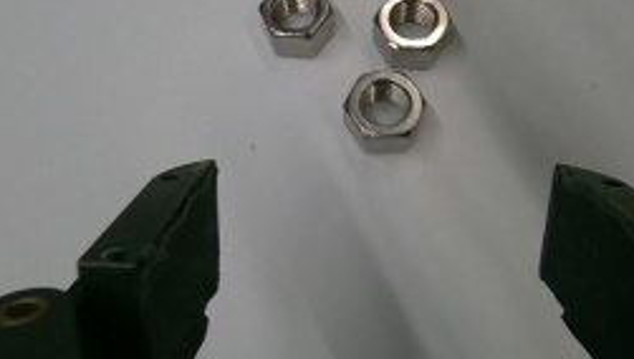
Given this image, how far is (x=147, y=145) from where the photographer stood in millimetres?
172

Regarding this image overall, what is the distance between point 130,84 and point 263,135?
0.05 m

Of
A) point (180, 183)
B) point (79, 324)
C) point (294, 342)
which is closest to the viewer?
point (79, 324)

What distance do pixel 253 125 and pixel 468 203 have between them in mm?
69

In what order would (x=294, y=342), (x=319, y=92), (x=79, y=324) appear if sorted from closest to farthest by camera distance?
1. (x=79, y=324)
2. (x=294, y=342)
3. (x=319, y=92)

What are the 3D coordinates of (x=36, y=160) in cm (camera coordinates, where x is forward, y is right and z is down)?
(17.4, -8.8, -0.6)

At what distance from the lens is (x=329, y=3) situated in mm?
182

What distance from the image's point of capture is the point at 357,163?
0.16 meters

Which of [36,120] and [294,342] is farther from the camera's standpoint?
[36,120]

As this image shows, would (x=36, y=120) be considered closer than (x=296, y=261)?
No

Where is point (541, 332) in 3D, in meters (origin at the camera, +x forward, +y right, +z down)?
(0.144, 0.059, 0.040)

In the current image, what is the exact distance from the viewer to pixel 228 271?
0.16 metres

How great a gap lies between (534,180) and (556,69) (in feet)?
0.12

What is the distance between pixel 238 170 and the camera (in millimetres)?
166

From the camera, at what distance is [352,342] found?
148mm

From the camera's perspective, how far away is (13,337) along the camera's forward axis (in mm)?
62

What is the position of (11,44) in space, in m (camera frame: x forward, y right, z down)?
(0.189, -0.106, -0.047)

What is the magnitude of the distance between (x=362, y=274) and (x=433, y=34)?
0.07 m

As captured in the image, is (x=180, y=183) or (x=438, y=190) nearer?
(x=180, y=183)

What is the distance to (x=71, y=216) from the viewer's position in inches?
6.57

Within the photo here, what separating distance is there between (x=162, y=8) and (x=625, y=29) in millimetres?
152

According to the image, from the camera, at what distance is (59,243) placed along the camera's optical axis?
0.540ft

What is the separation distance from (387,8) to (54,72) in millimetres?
112
